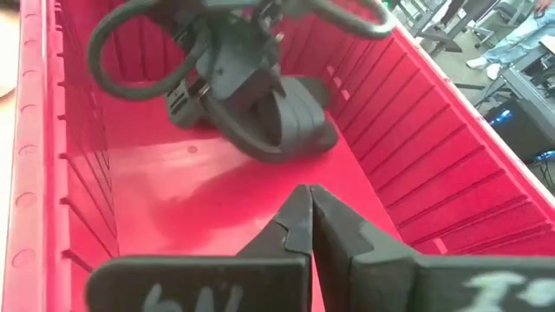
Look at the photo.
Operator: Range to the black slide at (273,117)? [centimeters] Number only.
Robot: 32.8
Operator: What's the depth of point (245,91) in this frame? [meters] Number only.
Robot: 0.244
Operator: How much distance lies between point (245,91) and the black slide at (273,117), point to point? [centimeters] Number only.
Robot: 8.8
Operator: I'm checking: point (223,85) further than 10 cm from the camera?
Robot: yes
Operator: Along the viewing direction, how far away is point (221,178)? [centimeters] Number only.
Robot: 42.2
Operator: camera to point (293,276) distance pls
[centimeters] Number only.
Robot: 3.5
